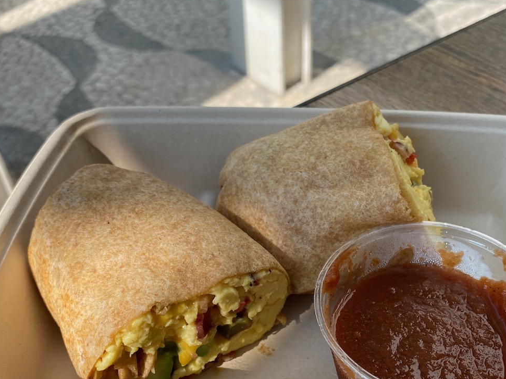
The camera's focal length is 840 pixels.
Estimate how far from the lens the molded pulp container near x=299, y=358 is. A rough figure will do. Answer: About 28 cm.
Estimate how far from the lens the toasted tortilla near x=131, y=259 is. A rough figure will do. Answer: About 25 cm.
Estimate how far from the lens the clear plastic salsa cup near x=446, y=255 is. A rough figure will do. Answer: About 28 cm.
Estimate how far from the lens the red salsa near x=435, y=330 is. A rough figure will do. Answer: About 26 cm.
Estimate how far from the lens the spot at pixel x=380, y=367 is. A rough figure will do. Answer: About 25 cm.
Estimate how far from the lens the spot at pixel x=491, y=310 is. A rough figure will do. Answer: About 27 cm.
